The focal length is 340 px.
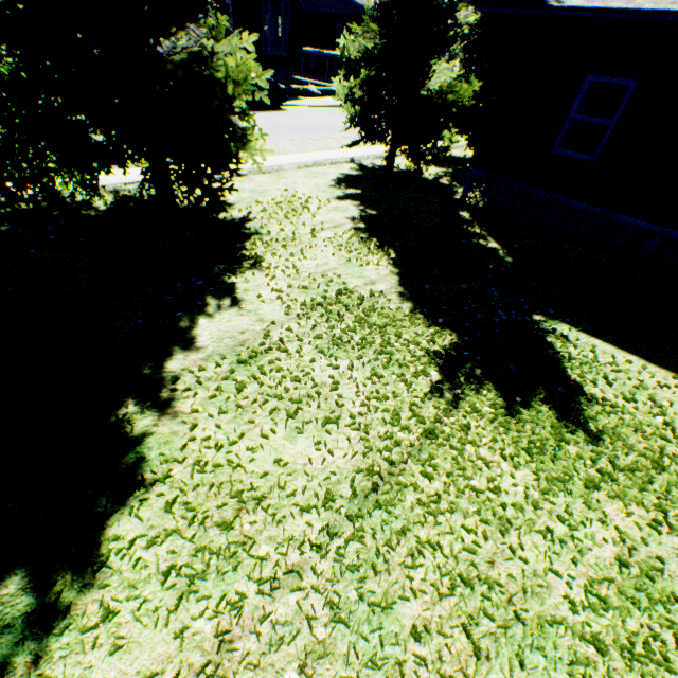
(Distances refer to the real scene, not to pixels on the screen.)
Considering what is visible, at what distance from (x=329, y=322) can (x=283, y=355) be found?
1.04 metres

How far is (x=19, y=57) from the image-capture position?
5.43 m

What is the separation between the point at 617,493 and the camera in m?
3.62

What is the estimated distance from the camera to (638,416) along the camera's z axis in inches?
179

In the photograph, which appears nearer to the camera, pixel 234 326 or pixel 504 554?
pixel 504 554

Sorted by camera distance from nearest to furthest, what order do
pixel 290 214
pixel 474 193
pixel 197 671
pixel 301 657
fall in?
pixel 197 671
pixel 301 657
pixel 290 214
pixel 474 193

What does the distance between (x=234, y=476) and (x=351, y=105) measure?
12.9 metres

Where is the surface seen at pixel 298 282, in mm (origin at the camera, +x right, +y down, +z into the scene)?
(-751, -1044, 6246)

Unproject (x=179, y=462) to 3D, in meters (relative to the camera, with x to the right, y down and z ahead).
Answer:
(-1.59, 1.23, 3.39)

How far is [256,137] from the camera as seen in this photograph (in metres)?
7.54

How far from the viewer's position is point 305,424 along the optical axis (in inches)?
154

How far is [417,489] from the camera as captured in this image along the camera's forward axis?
11.3 feet

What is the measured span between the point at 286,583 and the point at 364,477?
113 centimetres

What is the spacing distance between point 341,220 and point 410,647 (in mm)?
8213

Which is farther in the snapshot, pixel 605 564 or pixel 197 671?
pixel 605 564

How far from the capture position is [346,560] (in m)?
2.91

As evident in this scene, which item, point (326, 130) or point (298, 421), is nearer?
point (298, 421)

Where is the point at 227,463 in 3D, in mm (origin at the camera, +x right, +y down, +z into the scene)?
(-1127, 1255, 3418)

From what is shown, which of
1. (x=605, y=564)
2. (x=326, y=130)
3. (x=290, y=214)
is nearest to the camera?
(x=605, y=564)

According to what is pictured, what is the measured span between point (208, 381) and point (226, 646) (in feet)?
8.51

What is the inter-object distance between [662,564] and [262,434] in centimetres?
405

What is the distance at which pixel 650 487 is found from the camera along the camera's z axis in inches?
148

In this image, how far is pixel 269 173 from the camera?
11.1 m
